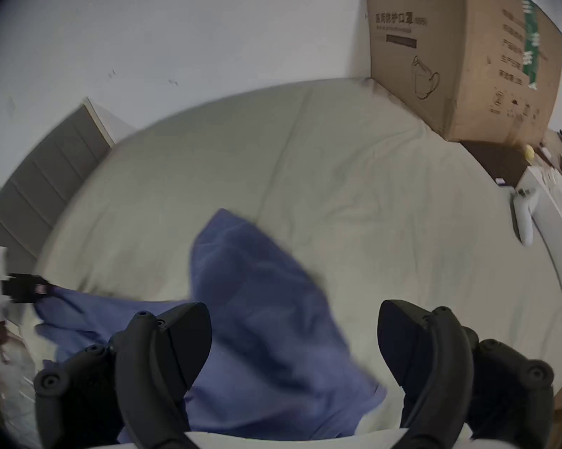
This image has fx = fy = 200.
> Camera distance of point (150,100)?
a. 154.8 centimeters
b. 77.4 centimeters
b
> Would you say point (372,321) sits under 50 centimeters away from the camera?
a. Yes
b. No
a
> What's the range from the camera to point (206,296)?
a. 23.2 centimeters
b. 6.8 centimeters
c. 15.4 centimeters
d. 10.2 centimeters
a
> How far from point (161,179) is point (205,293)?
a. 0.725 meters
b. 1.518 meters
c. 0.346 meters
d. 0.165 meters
c
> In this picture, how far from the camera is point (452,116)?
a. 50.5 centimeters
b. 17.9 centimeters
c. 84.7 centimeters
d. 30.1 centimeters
d
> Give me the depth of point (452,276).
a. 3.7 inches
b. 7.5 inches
b
